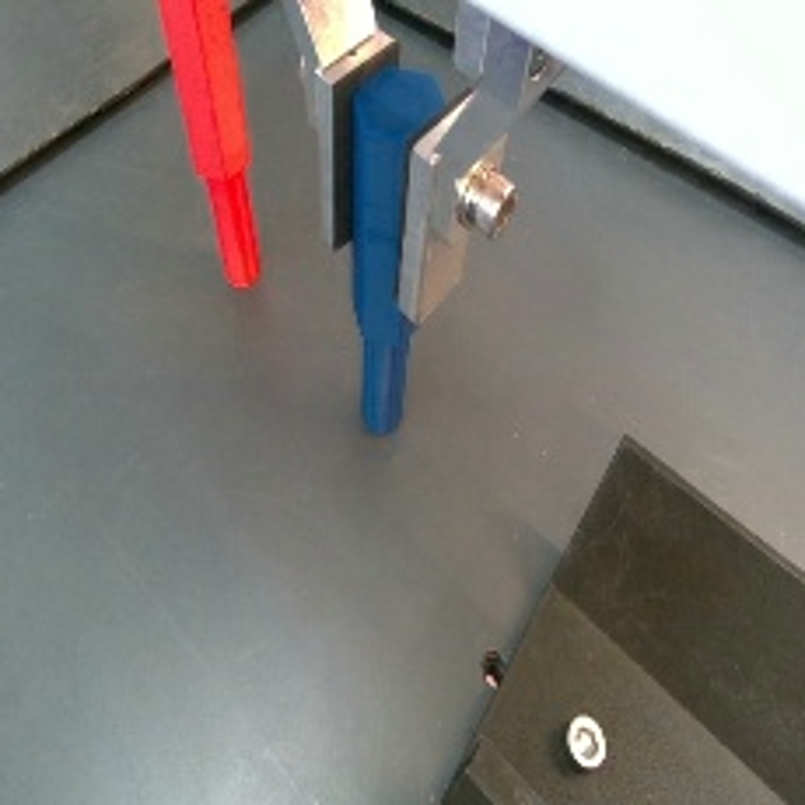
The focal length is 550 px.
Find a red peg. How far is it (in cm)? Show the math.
Location: (208, 110)
Endpoints: (182, 116), (244, 104)
Span in the image = sqrt((244 - 182)**2 + (116 - 104)**2) = 63 px
Actual span ~ 2.1 cm
Depth = focal length * actual span / span in the image = 550 * 2.1 / 63 = 18.3 cm
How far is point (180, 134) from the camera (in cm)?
28.4
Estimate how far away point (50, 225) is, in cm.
25.4
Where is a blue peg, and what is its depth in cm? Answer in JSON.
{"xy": [383, 243], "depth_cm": 14.1}
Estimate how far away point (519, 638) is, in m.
0.164
